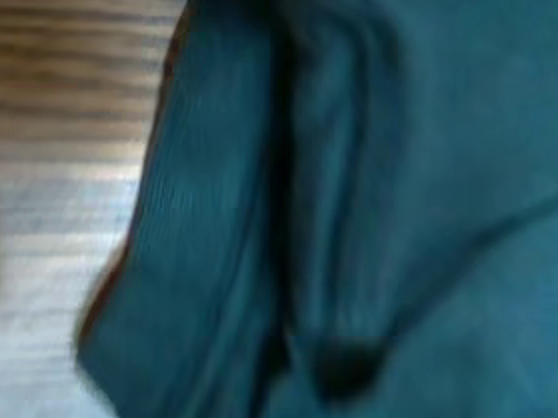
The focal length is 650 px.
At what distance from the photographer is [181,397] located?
0.127 metres

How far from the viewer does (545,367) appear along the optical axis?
5.58 inches

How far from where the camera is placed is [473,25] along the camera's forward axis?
11.2 cm

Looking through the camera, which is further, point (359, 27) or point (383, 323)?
point (383, 323)

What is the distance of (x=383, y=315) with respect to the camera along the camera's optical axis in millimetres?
128

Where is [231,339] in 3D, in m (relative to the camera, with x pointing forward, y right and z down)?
(0.125, -0.009, 0.025)

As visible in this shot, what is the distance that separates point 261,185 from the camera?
0.377ft

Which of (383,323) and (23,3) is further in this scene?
(383,323)

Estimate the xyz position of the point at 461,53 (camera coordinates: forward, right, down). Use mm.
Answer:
(113, 32, -27)

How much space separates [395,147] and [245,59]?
3.1 cm

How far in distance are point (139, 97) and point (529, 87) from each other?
0.070 metres

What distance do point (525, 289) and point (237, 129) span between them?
69 mm

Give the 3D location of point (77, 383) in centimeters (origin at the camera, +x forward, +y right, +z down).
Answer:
(12.4, -3.8, 3.3)

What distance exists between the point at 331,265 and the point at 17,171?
0.188 ft

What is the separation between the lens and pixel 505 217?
4.99 inches

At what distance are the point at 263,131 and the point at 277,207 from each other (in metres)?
0.014

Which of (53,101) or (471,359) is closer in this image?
(53,101)

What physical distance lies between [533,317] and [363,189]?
49 mm

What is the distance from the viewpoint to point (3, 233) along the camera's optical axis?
4.34 inches

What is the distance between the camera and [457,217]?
0.124 meters

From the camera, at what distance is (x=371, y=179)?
11.7cm
